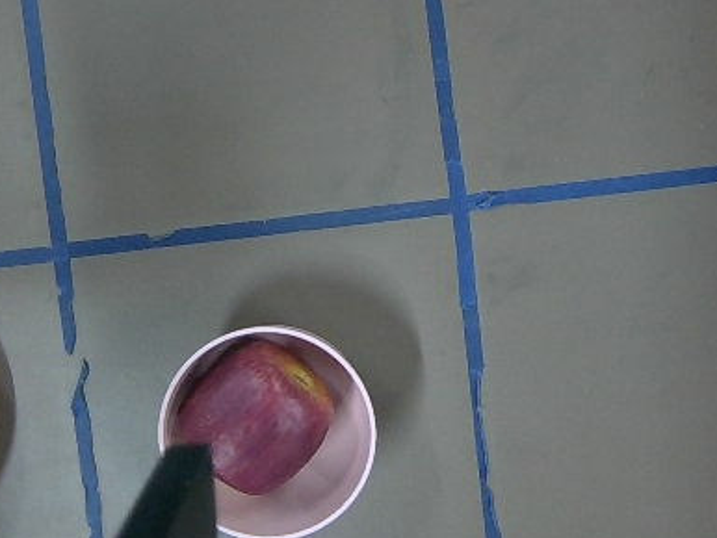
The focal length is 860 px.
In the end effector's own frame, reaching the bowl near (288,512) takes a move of 0.084m left, 0.189m down and 0.323m forward.
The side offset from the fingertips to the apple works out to 0.095m left.
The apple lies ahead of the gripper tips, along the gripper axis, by 0.306m.
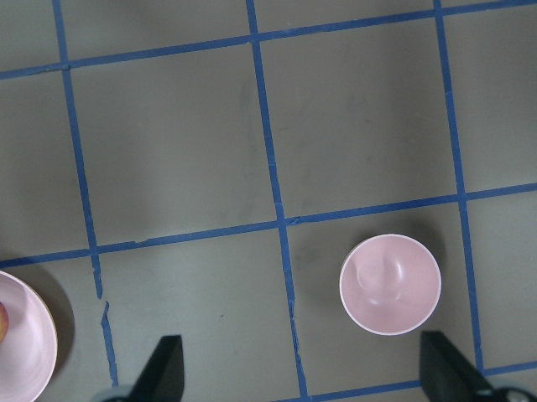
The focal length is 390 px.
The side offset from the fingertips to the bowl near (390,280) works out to 0.141m right.
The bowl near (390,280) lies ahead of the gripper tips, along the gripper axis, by 0.339m.
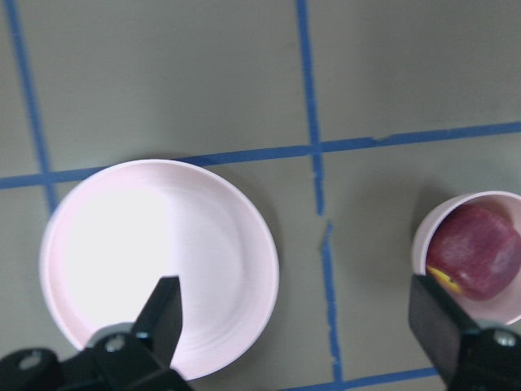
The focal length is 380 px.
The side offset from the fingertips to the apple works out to 0.159m right.
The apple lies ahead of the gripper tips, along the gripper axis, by 0.158m.
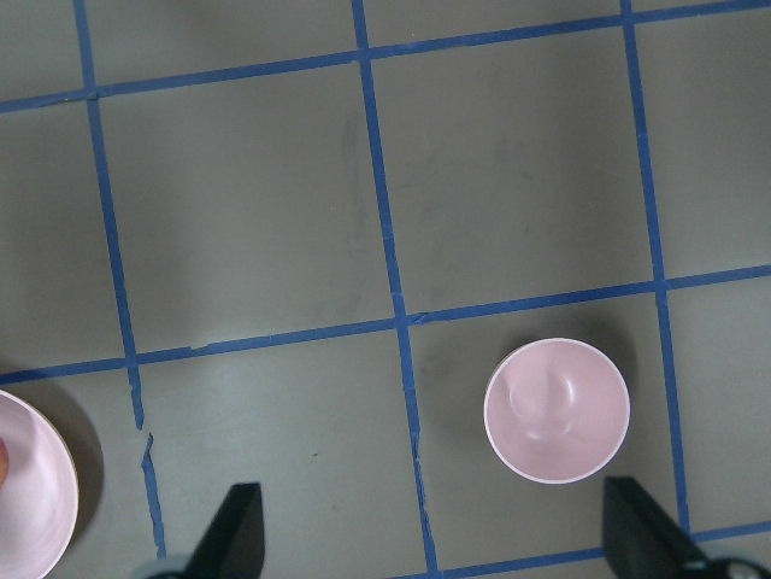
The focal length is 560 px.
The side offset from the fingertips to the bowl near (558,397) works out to 0.139m right.
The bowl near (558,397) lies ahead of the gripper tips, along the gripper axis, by 0.340m.
